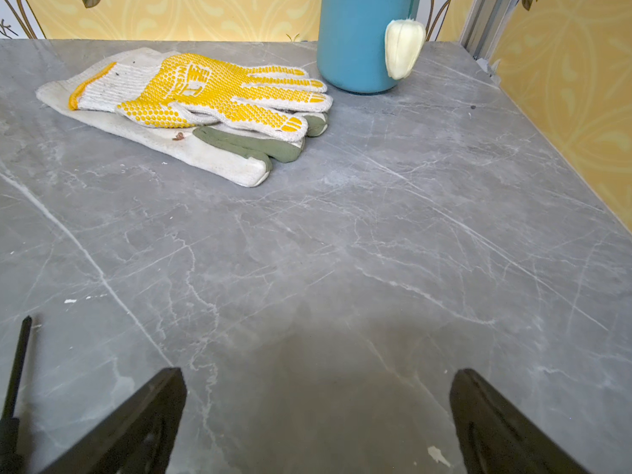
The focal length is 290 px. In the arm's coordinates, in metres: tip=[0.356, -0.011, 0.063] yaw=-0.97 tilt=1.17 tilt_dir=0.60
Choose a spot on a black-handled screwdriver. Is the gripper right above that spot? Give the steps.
Black-handled screwdriver: at (1, 458)
Spot straight below the gripper: (310, 416)
Error right in the image ≈ -0.128 m
Error up in the image ≈ -0.017 m
Image right, in the arm's axes = (cos(yaw), sin(yaw)) = (cos(-0.97), sin(-0.97)) = (0.565, -0.825)
Image up, in the arm's axes = (-sin(yaw), cos(yaw)) = (0.825, 0.565)
Move = error right * image right + error up * image up = -0.128 * (0.565, -0.825) + (-0.017) * (0.825, 0.565) = (-0.086, 0.096) m
Target = tip + move = (0.356, -0.011) + (-0.086, 0.096) = (0.270, 0.085) m
Length of the move = sqrt((-0.086)^2 + 0.096^2) = 0.129 m
Lined up (within 0.02 m)? 0.129 >= 0.02, so no
